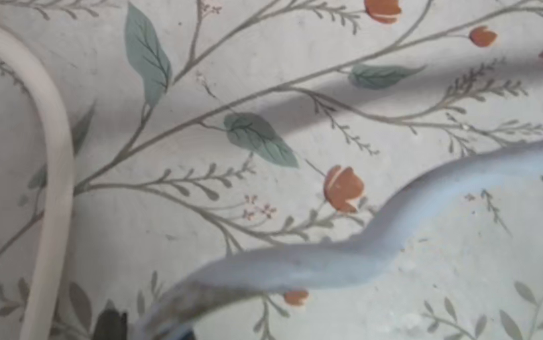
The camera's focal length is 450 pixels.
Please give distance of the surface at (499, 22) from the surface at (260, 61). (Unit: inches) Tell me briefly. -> 2.8 inches or so.
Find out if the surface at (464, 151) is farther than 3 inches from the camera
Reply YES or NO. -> YES
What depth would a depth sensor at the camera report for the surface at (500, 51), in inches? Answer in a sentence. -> It's about 5.7 inches away.
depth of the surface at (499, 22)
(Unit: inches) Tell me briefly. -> About 5.7 inches.
